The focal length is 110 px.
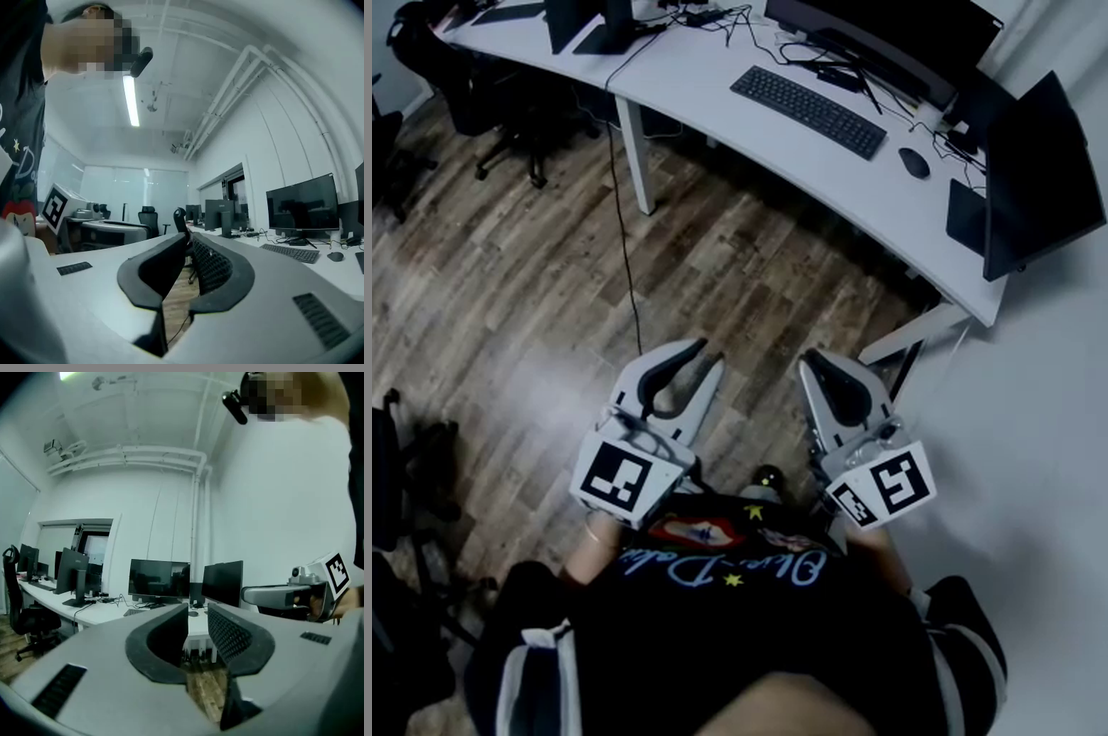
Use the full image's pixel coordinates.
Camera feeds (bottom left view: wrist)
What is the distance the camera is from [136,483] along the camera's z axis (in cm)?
155.9

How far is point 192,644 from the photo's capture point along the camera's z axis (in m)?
1.093

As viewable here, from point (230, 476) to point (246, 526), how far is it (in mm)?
977

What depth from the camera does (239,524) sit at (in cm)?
109.9

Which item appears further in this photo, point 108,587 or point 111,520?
point 111,520

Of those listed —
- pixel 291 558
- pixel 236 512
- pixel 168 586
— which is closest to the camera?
pixel 291 558

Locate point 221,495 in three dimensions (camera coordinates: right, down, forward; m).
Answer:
(0.636, -0.976, 1.577)

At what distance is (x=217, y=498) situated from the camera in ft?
5.332

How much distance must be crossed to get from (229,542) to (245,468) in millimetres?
986

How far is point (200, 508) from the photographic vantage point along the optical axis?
5.003 ft

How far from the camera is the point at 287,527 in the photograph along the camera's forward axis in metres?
0.526

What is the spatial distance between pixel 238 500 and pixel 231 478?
489 mm

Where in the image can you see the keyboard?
(135, 612)

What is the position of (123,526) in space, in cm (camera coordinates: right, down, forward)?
(-81.0, -36.9, 138.9)

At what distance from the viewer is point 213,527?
148.8cm

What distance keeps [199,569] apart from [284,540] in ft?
3.177

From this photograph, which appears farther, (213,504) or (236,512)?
(213,504)

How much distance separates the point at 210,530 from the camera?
1404mm
